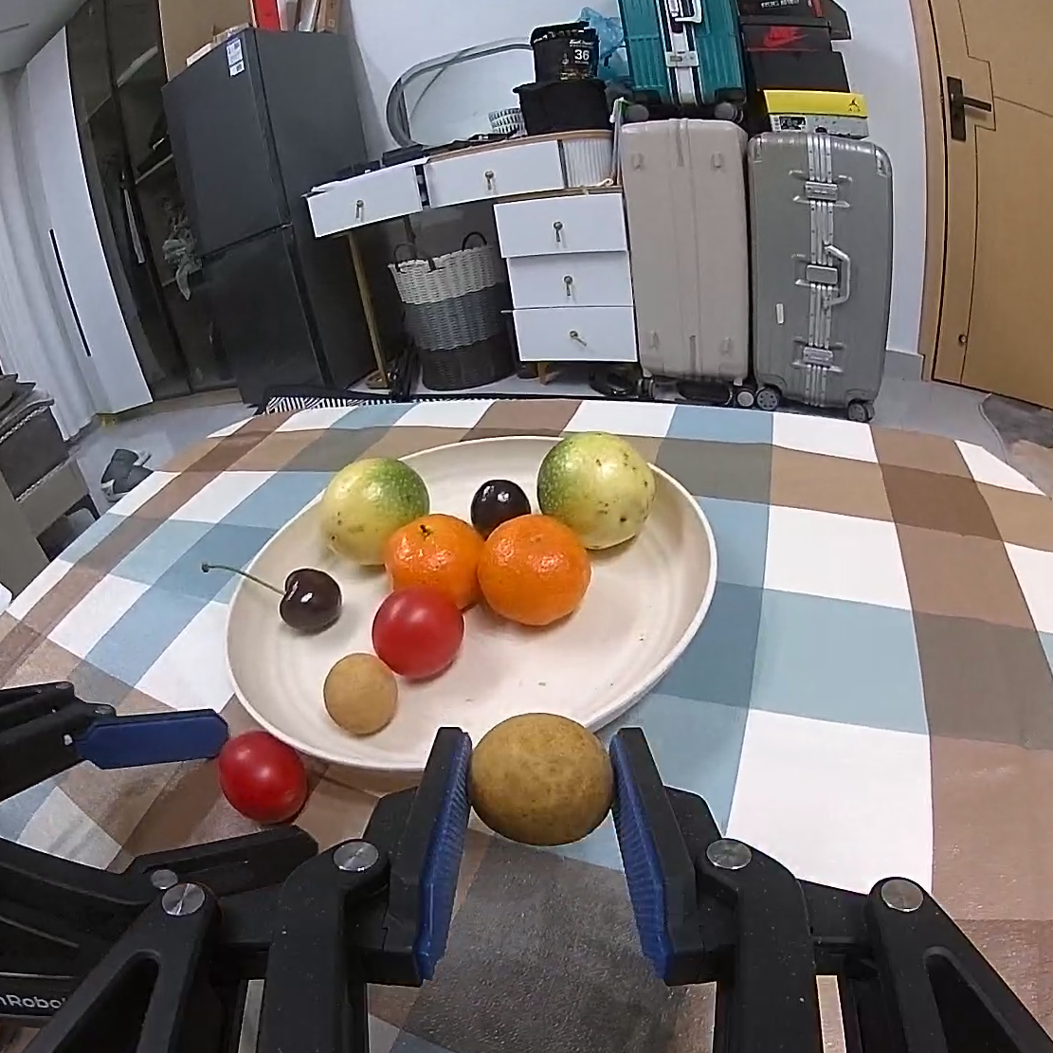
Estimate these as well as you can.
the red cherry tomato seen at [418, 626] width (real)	32 millimetres.
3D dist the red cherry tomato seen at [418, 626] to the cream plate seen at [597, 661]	66 millimetres.
